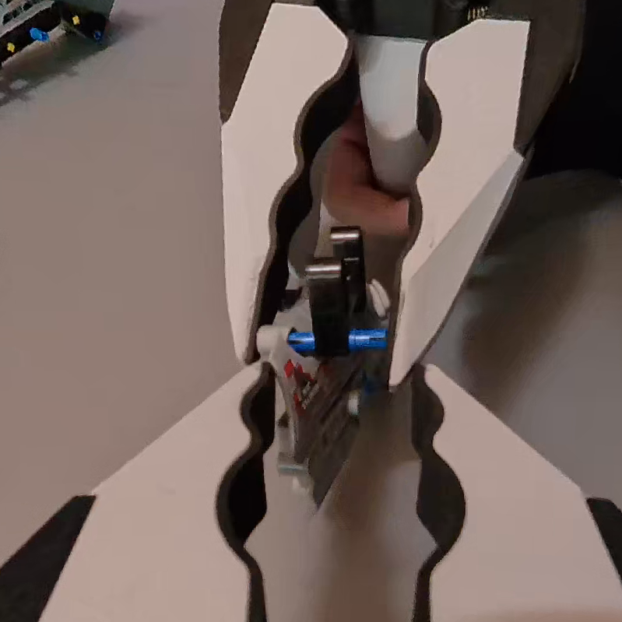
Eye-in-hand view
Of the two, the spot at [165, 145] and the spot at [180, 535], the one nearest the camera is the spot at [180, 535].
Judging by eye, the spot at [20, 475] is 21.6 centimetres from the camera.
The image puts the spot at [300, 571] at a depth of 18.2 centimetres.
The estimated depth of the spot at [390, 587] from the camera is 17.6 centimetres.
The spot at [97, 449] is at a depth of 22.1 centimetres.
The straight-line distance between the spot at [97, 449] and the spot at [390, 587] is 11.4 centimetres.
